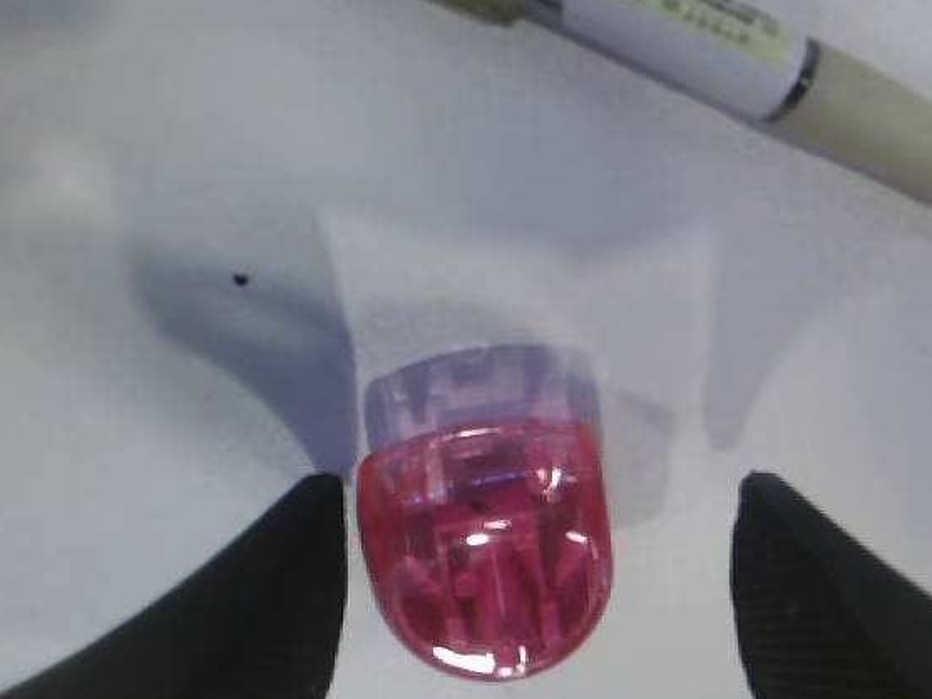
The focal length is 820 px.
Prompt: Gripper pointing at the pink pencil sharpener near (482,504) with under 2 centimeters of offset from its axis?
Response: Yes

